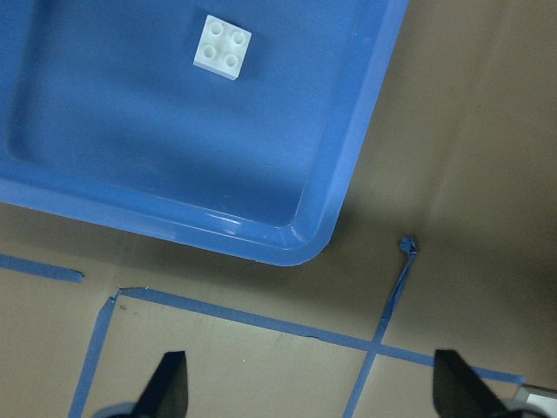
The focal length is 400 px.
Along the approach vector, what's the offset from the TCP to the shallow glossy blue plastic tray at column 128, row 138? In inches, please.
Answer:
Roughly 5.5 inches.
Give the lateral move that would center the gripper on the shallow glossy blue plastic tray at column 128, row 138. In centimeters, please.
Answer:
It's 12.2 centimeters to the left.
